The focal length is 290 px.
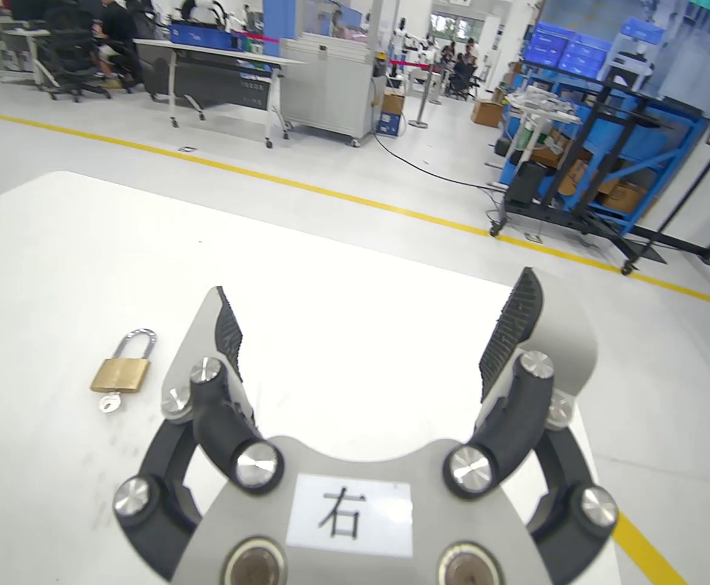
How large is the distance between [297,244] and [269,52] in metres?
3.21

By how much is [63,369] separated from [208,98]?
3513 mm

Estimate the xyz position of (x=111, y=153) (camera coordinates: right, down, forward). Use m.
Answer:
(-2.092, -1.182, 2.247)

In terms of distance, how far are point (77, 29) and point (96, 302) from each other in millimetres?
4953

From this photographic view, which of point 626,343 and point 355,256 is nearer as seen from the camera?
point 355,256

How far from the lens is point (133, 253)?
1.376ft

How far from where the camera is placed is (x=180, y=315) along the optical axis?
36.0 centimetres

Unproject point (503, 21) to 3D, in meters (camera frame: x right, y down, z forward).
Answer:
(2.995, -5.404, 5.001)

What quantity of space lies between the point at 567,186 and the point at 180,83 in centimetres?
385.2

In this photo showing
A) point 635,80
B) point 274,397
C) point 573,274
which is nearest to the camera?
point 274,397

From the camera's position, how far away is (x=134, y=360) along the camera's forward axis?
0.30 m

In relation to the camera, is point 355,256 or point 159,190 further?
point 159,190

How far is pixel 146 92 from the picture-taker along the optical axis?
3.66 m

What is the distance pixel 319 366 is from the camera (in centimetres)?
34.3

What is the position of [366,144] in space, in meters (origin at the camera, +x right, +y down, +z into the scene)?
(0.161, -1.747, 3.239)

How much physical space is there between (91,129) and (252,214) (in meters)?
2.36

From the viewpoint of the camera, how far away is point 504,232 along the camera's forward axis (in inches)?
84.10

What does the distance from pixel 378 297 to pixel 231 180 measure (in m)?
2.21

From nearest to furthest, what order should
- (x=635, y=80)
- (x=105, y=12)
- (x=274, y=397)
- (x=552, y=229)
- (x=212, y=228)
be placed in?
(x=274, y=397) → (x=212, y=228) → (x=635, y=80) → (x=552, y=229) → (x=105, y=12)

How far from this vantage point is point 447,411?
330mm

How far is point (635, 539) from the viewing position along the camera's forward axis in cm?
86.7

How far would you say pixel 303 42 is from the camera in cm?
255.9

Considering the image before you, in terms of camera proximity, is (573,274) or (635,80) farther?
(573,274)
